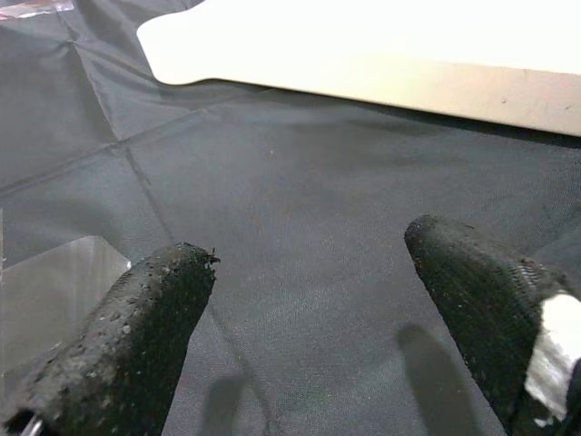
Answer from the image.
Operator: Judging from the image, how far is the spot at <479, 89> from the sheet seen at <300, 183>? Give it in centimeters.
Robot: It comes to 11.9 centimeters.
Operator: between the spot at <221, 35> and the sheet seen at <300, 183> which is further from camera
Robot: I'd go with the spot at <221, 35>.
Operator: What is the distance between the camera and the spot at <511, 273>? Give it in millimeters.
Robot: The spot at <511, 273> sits about 67 millimeters away.
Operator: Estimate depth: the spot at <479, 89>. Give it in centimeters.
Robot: Approximately 21.7 centimeters.
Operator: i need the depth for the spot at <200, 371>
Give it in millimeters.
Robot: Close to 144 millimeters.
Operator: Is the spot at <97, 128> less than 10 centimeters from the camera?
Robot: No.
